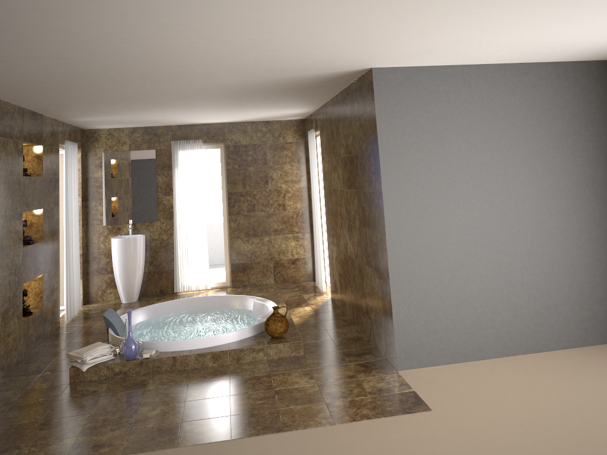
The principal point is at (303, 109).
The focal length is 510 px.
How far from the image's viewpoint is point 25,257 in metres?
5.22

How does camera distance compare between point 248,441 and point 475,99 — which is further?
point 475,99

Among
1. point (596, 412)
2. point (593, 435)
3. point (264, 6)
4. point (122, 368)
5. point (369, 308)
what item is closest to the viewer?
point (264, 6)

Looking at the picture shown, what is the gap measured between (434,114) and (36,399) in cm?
396

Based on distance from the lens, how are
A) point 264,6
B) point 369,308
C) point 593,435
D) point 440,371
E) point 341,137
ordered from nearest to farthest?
point 264,6, point 593,435, point 440,371, point 369,308, point 341,137

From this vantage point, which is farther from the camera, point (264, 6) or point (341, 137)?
point (341, 137)

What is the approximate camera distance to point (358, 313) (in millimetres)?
5303

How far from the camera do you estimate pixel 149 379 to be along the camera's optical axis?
430 centimetres

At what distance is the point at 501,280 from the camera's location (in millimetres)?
4361

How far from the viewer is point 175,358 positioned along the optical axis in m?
4.46

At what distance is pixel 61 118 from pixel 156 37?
387 centimetres

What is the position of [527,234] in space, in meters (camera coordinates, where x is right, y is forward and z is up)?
(1.94, 4.45, -1.09)

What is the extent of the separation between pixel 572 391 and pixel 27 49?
14.1ft

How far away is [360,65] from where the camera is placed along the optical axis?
4.32m

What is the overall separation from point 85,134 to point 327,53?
5228 mm

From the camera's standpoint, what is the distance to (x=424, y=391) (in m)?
3.73

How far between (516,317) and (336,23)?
3067 mm

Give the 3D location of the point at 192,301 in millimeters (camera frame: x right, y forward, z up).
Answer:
(-1352, 6266, -2351)

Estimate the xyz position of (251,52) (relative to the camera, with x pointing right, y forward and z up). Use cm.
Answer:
(-37, 363, 41)

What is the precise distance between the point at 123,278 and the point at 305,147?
3238 mm

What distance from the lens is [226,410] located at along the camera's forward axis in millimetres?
3620

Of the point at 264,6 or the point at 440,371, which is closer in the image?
the point at 264,6

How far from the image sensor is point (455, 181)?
4416 millimetres
